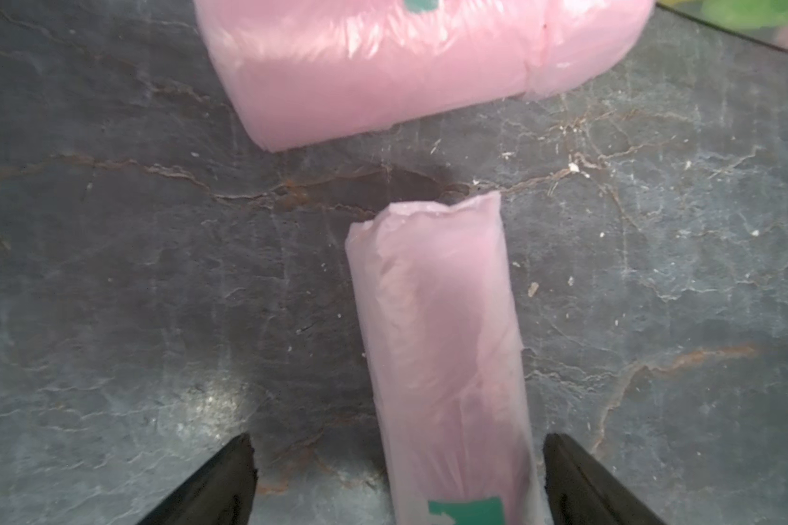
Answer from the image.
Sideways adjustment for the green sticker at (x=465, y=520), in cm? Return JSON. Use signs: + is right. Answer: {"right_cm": 1.9}
